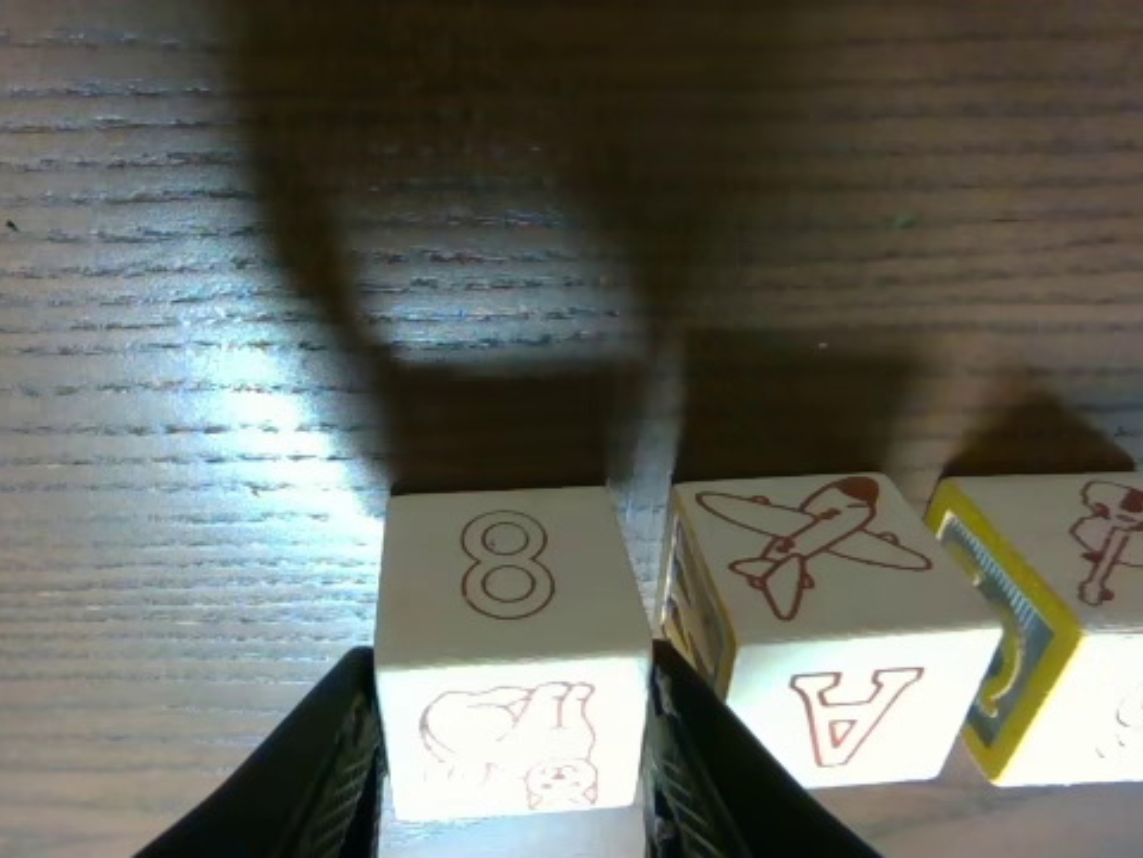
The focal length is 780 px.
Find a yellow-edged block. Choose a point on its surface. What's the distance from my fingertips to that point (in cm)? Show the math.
Where the fingertips would meet: at (496, 710), depth ≈ 9.5 cm
Yellow-edged block: at (1110, 632), depth ≈ 8.5 cm
Forward = object depth - fingertip depth = 8.5 - 9.5 = -1.0 cm
Right of the fingertips ≈ 6.8 cm
Down from the fingertips ≈ -1.2 cm
Total distance = √(forward² + right² + down²) = √((-1.0)² + 6.8² + (-1.2)²) = 7.0 cm
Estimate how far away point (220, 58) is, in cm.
7.6
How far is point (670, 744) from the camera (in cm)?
7.7
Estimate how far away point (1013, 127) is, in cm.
8.4
